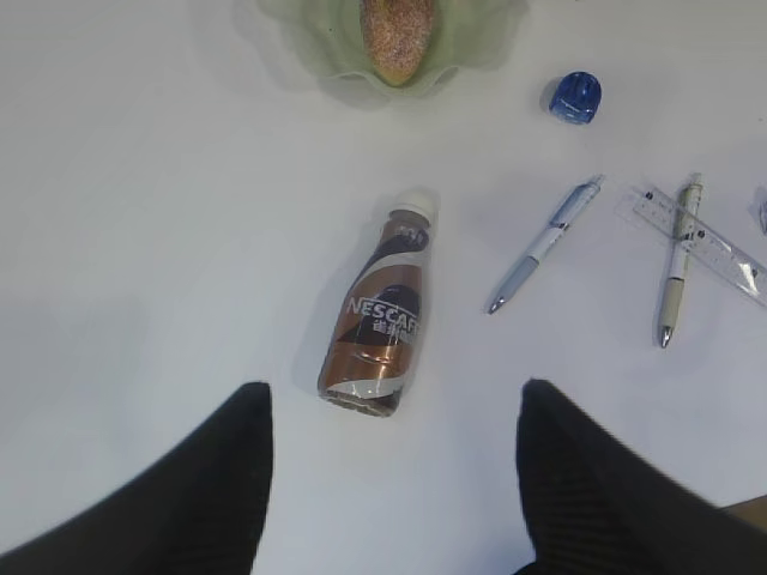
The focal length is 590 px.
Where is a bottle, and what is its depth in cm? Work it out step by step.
Pixel: (380, 315)
Edge pixels: (350, 287), (424, 311)
Apparent size = √((424 − 350)² + (311 − 287)²) = 78 px
True size ≈ 5.6 cm
Depth = focal length × true size ÷ apparent size = 590 × 5.6 ÷ 78 = 42.4 cm
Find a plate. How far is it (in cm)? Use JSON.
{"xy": [473, 48], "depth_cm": 50.9}
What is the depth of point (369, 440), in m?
0.43
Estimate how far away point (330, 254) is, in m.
0.47
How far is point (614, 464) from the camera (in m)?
0.09
